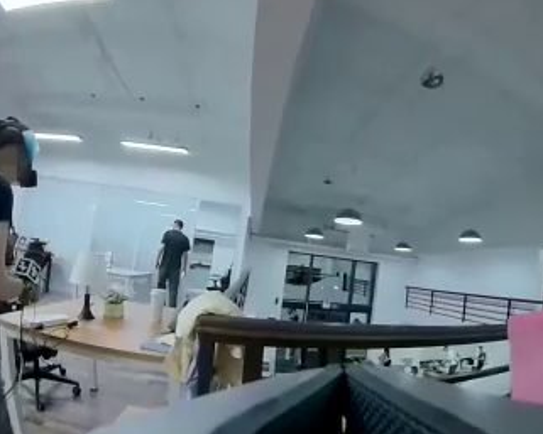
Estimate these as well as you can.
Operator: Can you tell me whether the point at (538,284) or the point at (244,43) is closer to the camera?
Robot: The nearer one is the point at (244,43).
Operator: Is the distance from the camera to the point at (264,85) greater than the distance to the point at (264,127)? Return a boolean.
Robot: false
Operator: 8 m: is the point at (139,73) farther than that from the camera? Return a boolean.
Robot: false
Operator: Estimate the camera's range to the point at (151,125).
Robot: Looks like 5.05 m.
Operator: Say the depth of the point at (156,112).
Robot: The depth is 4.61 m.
